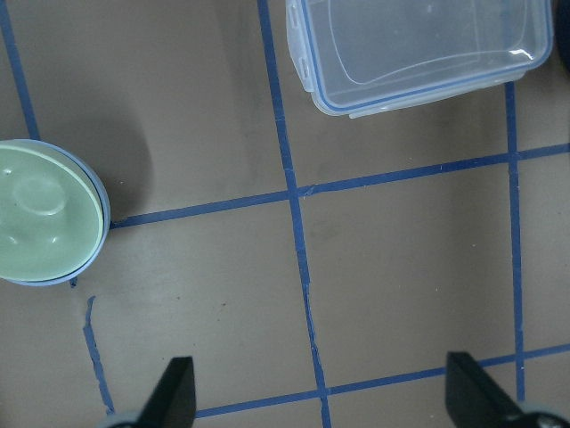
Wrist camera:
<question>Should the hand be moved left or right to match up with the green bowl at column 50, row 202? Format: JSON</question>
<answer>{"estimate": "left"}</answer>
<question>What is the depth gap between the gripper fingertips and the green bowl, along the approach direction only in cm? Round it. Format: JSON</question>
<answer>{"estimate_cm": 26}</answer>
